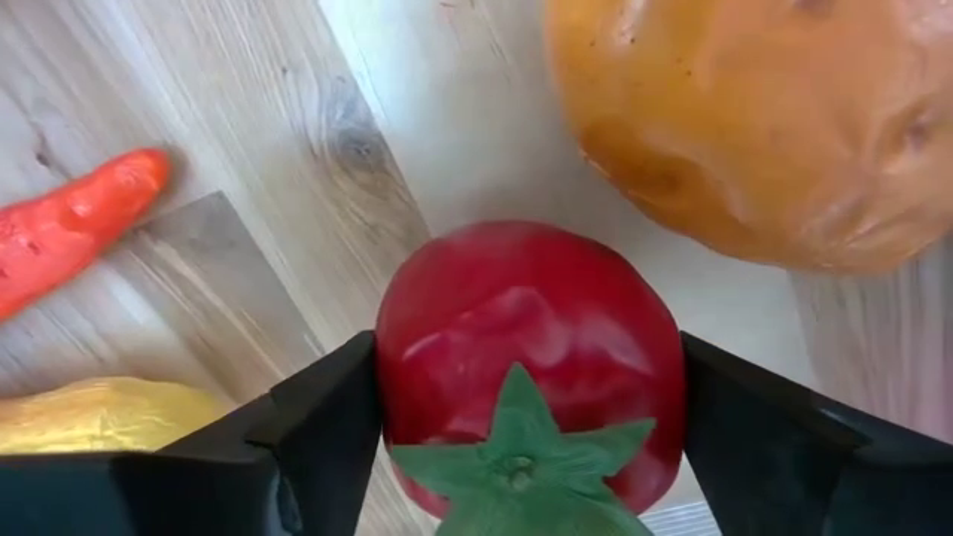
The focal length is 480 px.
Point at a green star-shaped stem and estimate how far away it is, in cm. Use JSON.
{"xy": [521, 483], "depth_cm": 7.6}
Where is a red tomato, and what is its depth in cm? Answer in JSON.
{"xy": [514, 292], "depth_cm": 8.1}
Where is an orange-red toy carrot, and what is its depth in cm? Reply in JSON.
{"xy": [61, 225], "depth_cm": 10.9}
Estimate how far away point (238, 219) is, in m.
0.126
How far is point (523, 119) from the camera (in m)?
0.119
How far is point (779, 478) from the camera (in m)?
0.069
